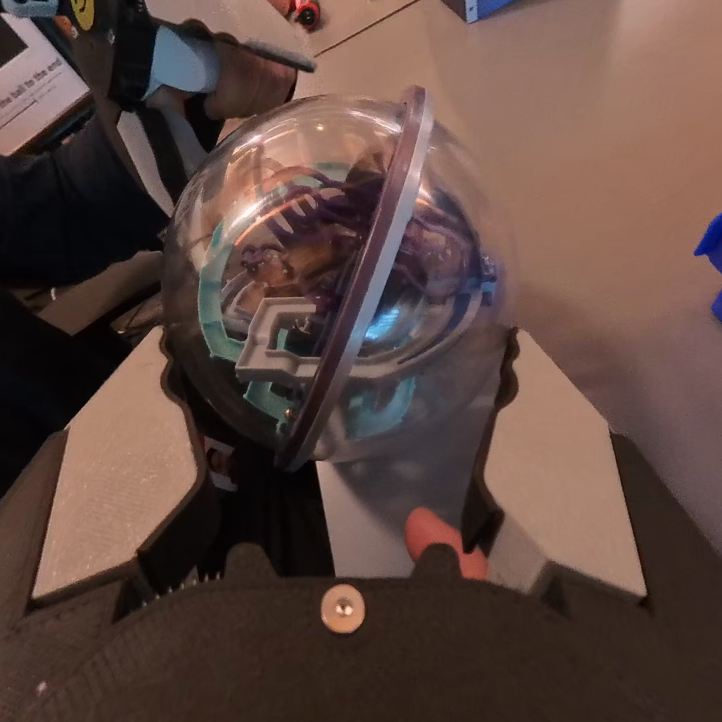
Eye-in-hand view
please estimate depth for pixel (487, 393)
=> About 0.220 metres.
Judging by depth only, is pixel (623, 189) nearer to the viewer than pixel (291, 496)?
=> yes
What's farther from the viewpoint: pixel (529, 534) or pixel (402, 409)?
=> Pixel (402, 409) is further away.
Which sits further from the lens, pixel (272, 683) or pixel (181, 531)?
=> Pixel (181, 531) is the farther one.
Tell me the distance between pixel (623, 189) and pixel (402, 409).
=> Around 0.241 metres.
